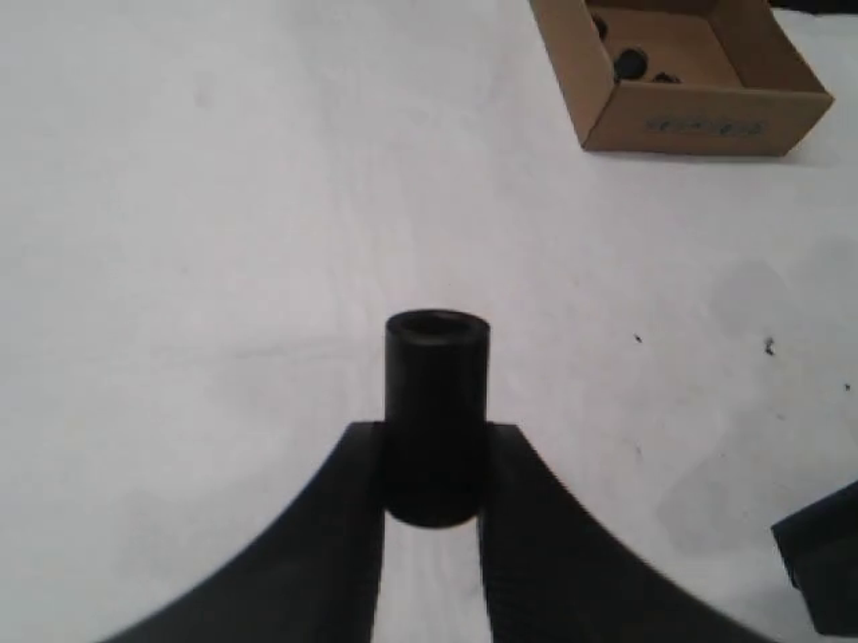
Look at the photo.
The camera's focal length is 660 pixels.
(1) Judging by the image, how wide do you think the black sleeve is?
Solution: About 1.7 centimeters
(2) What's the camera's distance to the black sleeve?
Solution: About 10.9 centimeters
(3) Give me the longest visible dimension of the black sleeve.
Solution: About 3.8 centimeters
